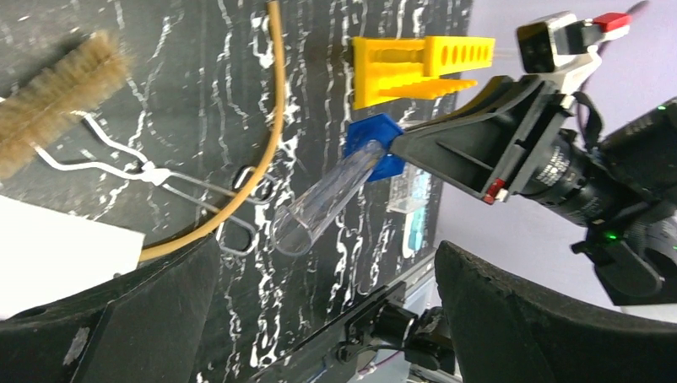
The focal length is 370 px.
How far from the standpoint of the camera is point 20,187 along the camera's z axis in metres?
0.184

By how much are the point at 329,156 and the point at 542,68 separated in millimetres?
217

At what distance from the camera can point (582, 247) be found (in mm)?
322

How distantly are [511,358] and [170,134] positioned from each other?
9.43 inches

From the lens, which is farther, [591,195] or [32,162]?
[591,195]

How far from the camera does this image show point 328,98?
1.274ft

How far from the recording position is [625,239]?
0.992 feet

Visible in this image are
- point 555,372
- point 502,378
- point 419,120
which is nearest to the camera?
point 555,372

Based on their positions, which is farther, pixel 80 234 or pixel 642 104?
pixel 642 104

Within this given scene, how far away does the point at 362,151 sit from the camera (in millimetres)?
264

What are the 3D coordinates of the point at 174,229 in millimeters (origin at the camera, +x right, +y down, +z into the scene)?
(-121, 28, 264)

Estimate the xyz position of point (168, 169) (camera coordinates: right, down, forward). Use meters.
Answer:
(-0.119, -0.016, 0.251)

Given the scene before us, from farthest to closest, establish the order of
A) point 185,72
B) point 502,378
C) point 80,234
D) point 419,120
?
point 419,120 > point 185,72 > point 80,234 > point 502,378

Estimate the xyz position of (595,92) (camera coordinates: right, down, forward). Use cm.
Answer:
(44.4, -17.1, 63.7)

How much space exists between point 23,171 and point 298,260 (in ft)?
0.864

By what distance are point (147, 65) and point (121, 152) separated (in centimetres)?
5.7

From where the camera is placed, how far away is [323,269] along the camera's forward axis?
1.473 ft

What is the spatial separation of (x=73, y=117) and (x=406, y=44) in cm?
32.4

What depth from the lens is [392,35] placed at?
47.2 centimetres

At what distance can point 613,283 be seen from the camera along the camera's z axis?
1.035 ft

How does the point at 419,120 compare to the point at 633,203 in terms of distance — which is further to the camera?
the point at 419,120

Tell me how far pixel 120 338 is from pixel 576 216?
0.355 meters

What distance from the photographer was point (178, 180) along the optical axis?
10.20 inches
